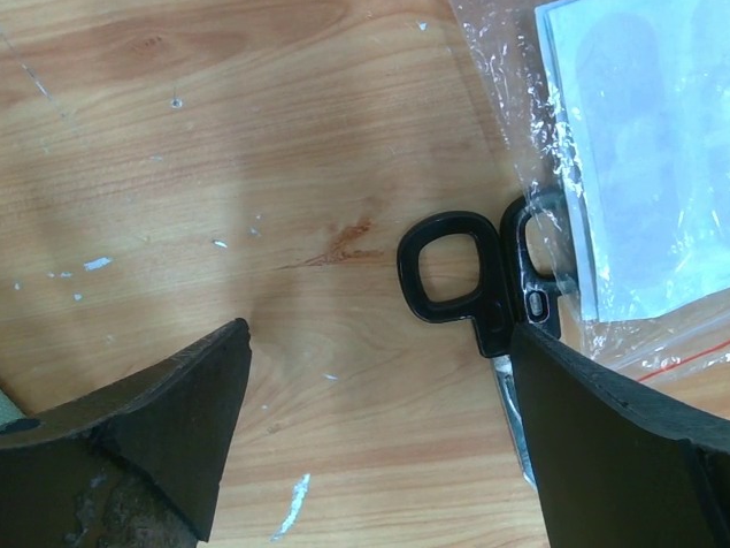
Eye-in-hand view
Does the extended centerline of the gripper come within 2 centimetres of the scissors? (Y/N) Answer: N
